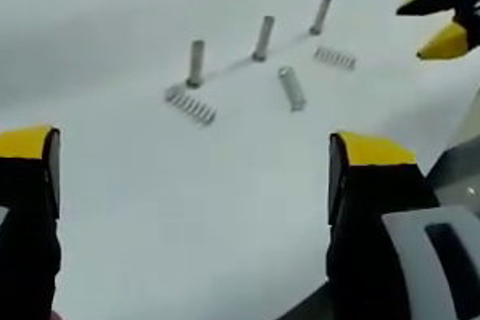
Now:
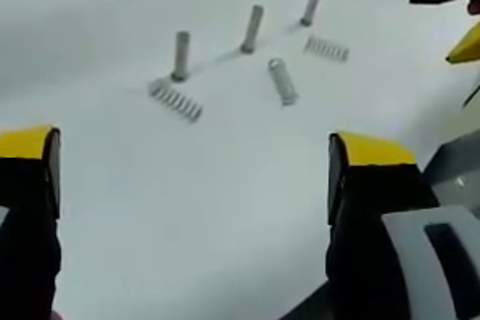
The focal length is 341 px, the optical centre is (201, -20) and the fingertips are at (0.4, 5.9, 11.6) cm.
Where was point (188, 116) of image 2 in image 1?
[202, 120]
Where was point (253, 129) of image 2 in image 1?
[262, 135]
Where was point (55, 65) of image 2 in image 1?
[71, 72]
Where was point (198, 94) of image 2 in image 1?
[212, 99]
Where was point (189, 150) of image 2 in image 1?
[200, 155]
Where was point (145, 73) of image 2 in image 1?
[161, 80]
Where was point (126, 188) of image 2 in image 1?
[140, 190]
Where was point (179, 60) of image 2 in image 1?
[194, 67]
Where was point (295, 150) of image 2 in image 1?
[301, 155]
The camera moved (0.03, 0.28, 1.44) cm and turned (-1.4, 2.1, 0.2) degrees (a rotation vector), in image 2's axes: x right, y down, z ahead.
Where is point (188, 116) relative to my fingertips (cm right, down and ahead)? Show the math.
In image 1: (202, 120)
Lens distortion: small
Without the rotation = (202, 120) rotated by (1.4, -2.1, -0.2) degrees = (190, 110)
Shift in y = 110 - 116 = -6 px, too small to triangulate
Depth ≈ 29.2 cm
Right of the camera ≈ -1.1 cm
Down from the camera ≈ 12.3 cm
From the fingertips = (right, down, depth) - fingertips = (-1.1, 12.3, 29.2) - (0.4, 5.9, 11.6) = (-1.5, 6.4, 17.6) cm
Would closing now pinch that exact spot? no
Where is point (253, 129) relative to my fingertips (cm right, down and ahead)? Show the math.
In image 1: (262, 135)
Lens distortion: too large to triangulate
Depth ≈ 28.4 cm
Right of the camera ≈ 4.7 cm
Down from the camera ≈ 13.4 cm
From the fingertips = (right, down, depth) - fingertips = (4.7, 13.4, 28.4) - (0.4, 5.9, 11.6) = (4.3, 7.5, 16.8) cm
Would closing now pinch that exact spot? no
